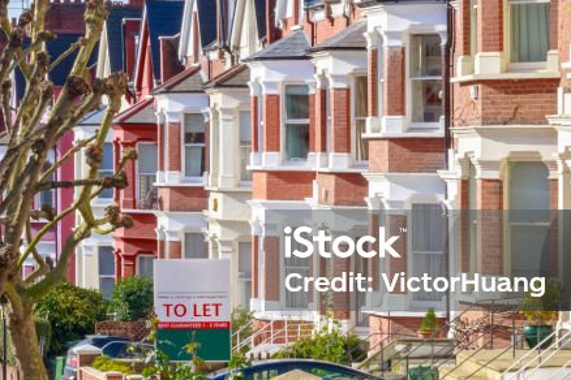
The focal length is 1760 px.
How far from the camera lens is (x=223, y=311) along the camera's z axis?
23.5 meters

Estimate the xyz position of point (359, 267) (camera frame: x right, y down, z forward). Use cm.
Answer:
(155, 164, 3769)

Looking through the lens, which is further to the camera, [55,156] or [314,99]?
[55,156]

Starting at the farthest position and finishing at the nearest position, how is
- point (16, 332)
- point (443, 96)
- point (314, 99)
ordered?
point (314, 99), point (443, 96), point (16, 332)

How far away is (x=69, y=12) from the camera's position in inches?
2694

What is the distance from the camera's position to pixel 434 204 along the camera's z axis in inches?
1329

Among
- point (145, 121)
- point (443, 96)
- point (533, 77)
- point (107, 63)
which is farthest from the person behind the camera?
point (107, 63)

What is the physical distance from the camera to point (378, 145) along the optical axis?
114 ft

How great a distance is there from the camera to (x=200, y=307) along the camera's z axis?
23.2m

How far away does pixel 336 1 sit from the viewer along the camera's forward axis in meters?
41.8

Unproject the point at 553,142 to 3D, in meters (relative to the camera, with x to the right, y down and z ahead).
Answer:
(4.11, -0.74, 27.59)

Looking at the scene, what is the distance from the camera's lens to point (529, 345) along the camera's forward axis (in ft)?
87.9

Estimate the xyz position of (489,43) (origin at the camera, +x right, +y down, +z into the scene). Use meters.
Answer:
(3.17, -2.29, 27.81)

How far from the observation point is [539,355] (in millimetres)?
25495

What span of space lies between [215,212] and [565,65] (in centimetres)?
2185

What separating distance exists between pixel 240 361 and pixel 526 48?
11029mm

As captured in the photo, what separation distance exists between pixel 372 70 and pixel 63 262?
15.1m

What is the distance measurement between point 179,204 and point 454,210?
63.4 ft

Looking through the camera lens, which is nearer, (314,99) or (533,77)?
(533,77)

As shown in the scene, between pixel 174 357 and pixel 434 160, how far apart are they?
1188 centimetres

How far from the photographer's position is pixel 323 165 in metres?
38.9

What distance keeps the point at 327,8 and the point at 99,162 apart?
1950cm
